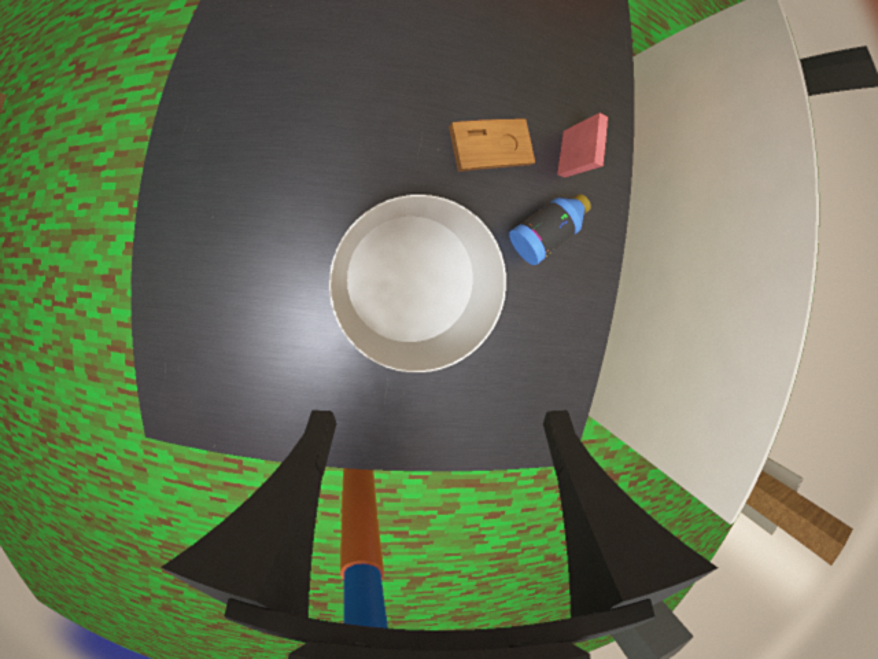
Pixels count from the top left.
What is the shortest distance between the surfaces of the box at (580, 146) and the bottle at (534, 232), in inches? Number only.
1.2
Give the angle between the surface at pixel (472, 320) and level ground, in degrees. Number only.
78
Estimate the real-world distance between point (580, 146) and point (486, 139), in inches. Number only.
5.5
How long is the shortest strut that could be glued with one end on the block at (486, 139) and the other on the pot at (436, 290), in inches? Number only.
2.9
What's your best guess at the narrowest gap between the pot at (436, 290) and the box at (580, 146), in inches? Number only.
7.2
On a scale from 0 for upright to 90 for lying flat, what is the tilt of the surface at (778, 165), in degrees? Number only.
0
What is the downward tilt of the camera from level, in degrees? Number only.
73
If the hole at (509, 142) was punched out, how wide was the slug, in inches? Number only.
1.1
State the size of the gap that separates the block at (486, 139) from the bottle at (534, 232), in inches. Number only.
2.4
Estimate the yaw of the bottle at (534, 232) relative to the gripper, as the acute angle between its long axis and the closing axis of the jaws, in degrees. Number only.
36
